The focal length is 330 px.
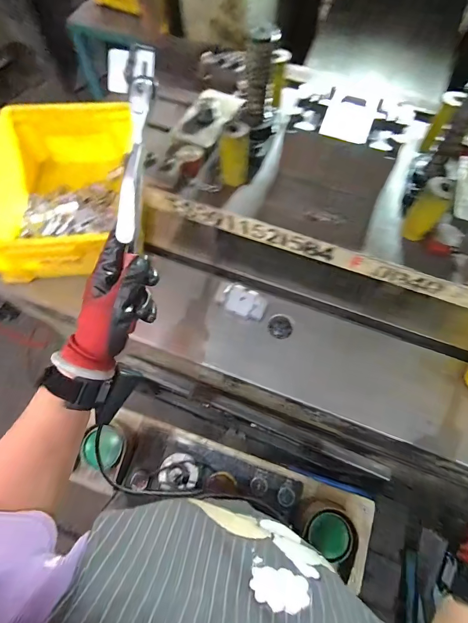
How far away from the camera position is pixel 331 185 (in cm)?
51.8

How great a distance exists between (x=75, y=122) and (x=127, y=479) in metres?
0.743

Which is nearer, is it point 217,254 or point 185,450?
point 185,450

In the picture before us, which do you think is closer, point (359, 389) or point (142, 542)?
point (142, 542)

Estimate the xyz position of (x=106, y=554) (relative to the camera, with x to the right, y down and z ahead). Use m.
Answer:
(-0.090, 0.172, 0.245)

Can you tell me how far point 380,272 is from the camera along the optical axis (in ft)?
1.727

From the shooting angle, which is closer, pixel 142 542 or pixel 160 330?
pixel 142 542

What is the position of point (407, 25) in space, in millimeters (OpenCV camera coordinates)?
(567, -937, 1045)

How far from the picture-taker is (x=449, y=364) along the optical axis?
0.536 metres

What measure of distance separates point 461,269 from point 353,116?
28.9 cm

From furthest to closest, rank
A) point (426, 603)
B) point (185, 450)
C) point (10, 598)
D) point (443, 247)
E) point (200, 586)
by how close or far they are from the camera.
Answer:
point (185, 450), point (443, 247), point (426, 603), point (200, 586), point (10, 598)

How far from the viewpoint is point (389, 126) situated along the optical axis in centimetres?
48.6

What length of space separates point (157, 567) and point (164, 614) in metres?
0.032

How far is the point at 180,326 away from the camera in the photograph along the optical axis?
23.94 inches

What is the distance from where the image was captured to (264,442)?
1.338 metres

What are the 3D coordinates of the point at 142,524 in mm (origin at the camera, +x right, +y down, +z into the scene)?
(-74, 173, 279)

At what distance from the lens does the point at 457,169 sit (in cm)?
57.3

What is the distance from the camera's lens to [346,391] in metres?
0.568

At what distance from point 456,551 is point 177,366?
0.491m

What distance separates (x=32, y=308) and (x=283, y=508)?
602 millimetres

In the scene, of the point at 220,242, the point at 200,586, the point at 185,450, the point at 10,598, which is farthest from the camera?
the point at 220,242

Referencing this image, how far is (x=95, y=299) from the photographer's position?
34.9 cm

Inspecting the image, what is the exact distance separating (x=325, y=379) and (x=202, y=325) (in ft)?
0.782
